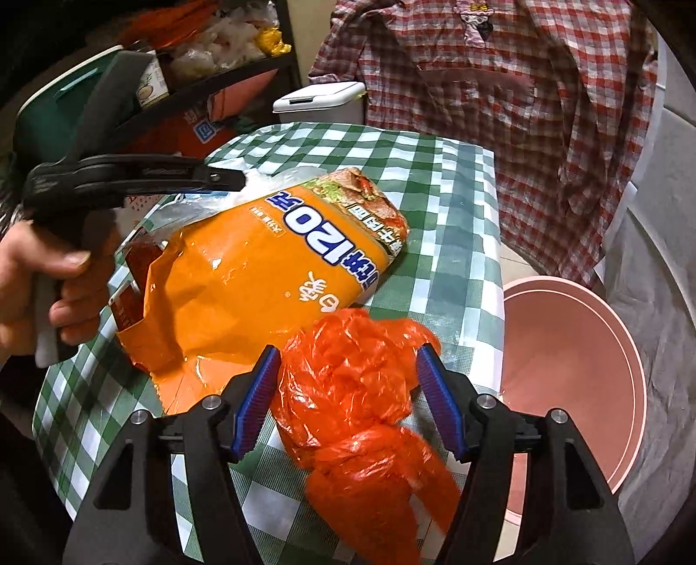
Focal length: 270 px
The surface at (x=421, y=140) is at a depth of 36 cm.
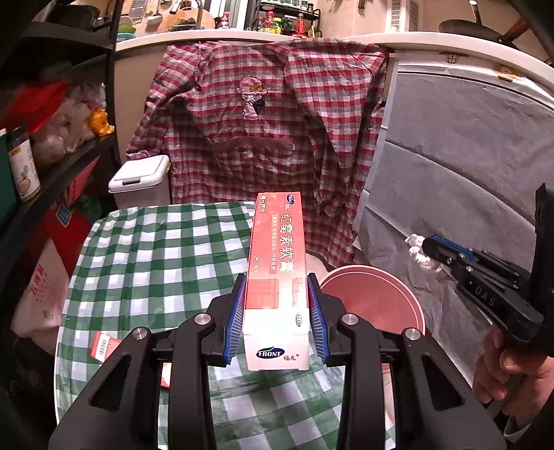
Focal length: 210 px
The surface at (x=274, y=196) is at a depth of 16 cm.
